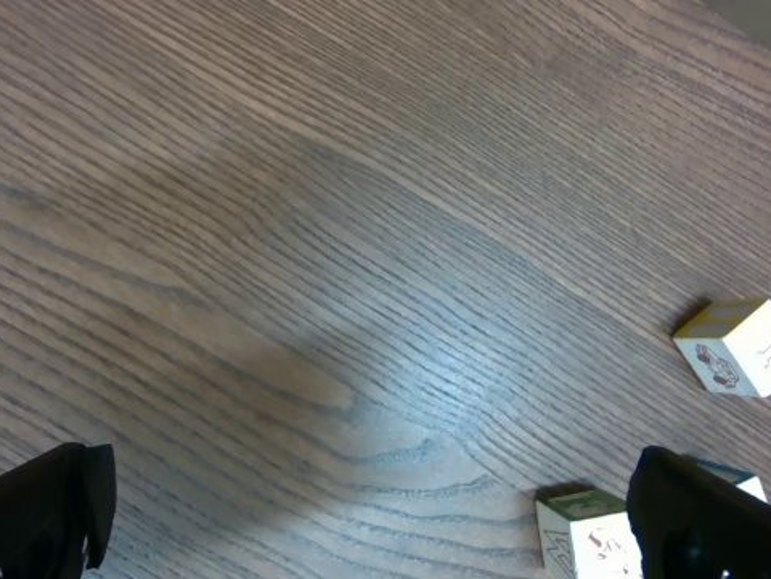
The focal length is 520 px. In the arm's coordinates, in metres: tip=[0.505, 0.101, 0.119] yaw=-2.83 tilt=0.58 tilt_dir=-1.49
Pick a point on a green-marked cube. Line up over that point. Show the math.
Green-marked cube: at (587, 533)
Spot straight below the gripper: (305, 404)
Gap right in the picture ≈ 0.106 m
Gap up in the picture ≈ -0.046 m
Picture right, in the arm's axes = (cos(yaw), sin(yaw)) = (cos(-2.83), sin(-2.83)) = (-0.952, -0.307)
Picture up, in the arm's axes = (-sin(yaw), cos(yaw)) = (0.307, -0.952)
Move = gap right × picture right + gap up × picture up = 0.106 × (-0.952, -0.307) + (-0.046) × (0.307, -0.952) = (-0.115, 0.011) m
Goal = tip + move = (0.505, 0.101) + (-0.115, 0.011) = (0.390, 0.112) m
Length of the move = √((-0.115)² + 0.011²) = 0.116 m
Lined up already (within 0.02 m)? 0.116 ≥ 0.02, so no
